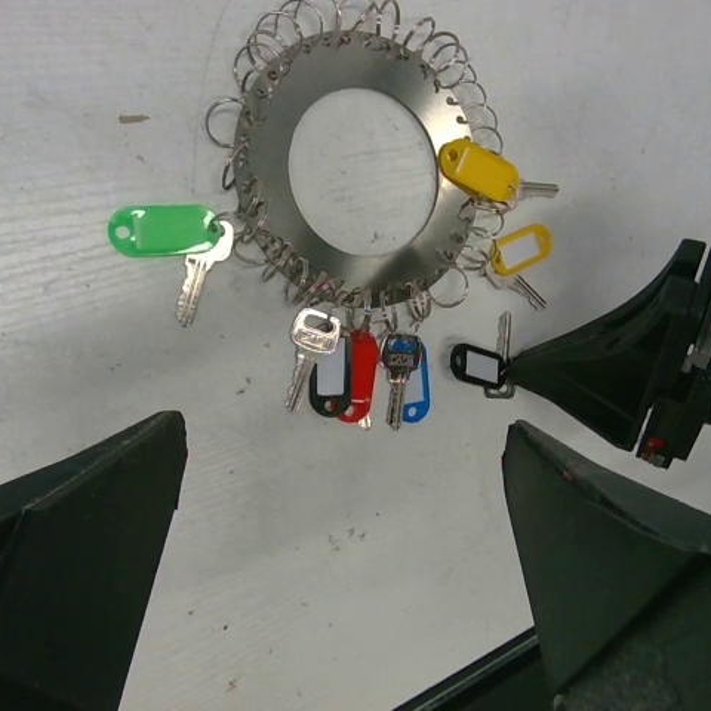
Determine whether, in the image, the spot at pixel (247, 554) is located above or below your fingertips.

In the image, the spot at pixel (247, 554) is below the fingertips.

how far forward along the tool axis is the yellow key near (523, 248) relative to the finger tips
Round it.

20cm.

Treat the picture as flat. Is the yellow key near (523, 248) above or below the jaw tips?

In the picture, the yellow key near (523, 248) is above the jaw tips.

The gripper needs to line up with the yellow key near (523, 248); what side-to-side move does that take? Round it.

It comes to 10cm right.

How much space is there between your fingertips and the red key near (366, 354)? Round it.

roughly 16cm

